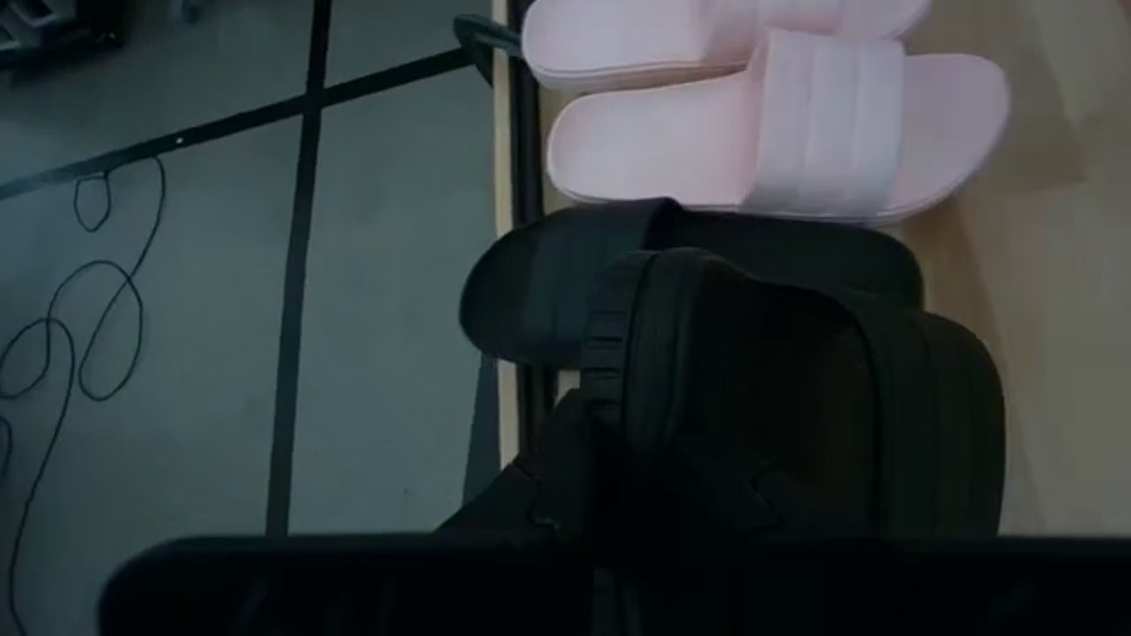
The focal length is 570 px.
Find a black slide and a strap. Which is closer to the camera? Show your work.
Black slide: pixel (532, 276), depth ≈ 32.2 cm
Strap: pixel (831, 78), depth ≈ 29.0 cm
Comparison: 29.0 < 32.2
Closer: strap
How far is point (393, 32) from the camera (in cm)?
164.6
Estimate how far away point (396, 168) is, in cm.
150.7
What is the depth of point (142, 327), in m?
1.652
